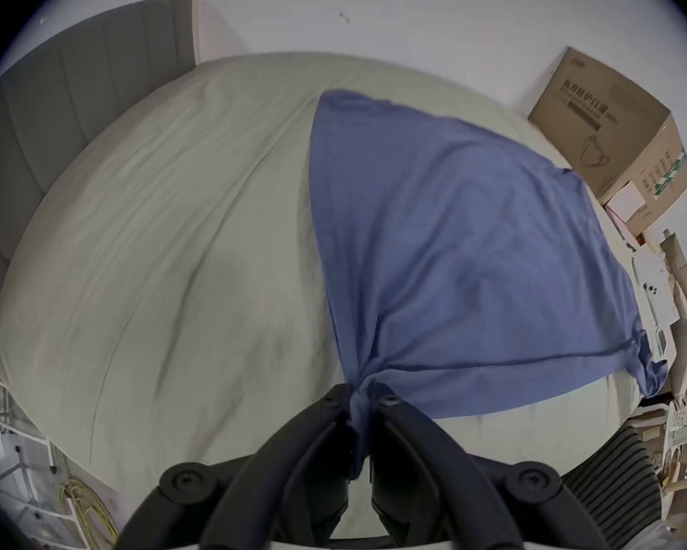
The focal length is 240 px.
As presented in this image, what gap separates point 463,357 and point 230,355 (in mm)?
158

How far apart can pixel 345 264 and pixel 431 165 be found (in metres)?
0.183

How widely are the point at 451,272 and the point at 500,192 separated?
6.93 inches

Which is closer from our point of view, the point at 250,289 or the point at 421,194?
the point at 250,289

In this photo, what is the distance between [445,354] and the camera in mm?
148

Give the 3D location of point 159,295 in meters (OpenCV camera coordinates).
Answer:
(-0.141, 0.013, 0.147)

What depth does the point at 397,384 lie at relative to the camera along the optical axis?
0.133 metres

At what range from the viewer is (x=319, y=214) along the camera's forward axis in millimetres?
198

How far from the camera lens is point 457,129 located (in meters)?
0.332

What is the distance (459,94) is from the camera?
56.9cm

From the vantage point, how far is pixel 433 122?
1.082ft

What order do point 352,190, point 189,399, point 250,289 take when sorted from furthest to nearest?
1. point 352,190
2. point 250,289
3. point 189,399

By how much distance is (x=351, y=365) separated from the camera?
139 mm

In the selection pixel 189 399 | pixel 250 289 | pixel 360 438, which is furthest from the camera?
pixel 250 289

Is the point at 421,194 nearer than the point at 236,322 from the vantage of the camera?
No

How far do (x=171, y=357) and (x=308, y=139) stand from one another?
10.46 inches

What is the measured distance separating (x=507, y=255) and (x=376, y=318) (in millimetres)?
159

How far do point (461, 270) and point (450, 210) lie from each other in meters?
0.072

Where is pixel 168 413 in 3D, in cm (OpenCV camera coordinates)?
(-11.6, 8.7, 10.9)

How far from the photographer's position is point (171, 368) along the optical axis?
125mm

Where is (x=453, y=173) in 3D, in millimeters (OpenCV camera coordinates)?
(133, -128, 257)

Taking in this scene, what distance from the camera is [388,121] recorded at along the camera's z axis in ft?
1.006

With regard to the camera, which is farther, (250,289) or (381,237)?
(381,237)
